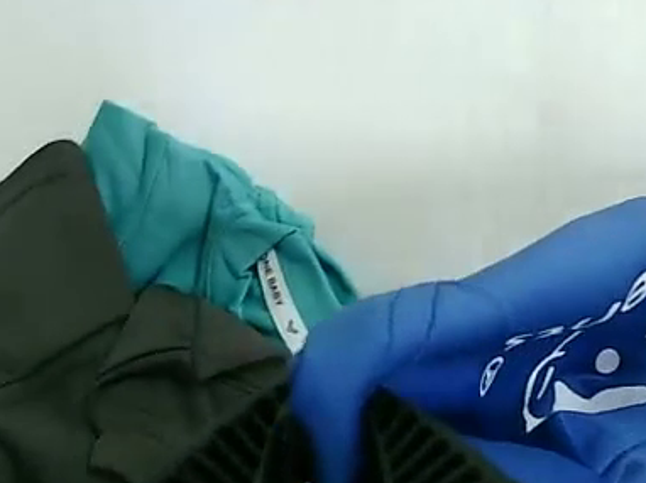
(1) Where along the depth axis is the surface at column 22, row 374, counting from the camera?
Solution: Approx. 11.3 in.
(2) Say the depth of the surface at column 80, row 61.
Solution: Approx. 13.6 in.
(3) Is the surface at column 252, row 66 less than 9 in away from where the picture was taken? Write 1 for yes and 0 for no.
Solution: 0
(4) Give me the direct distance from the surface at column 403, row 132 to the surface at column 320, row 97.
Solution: Approx. 1.5 in.
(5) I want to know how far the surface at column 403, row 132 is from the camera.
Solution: Approx. 12.1 in.
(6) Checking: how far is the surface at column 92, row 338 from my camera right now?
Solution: Approx. 11.4 in.
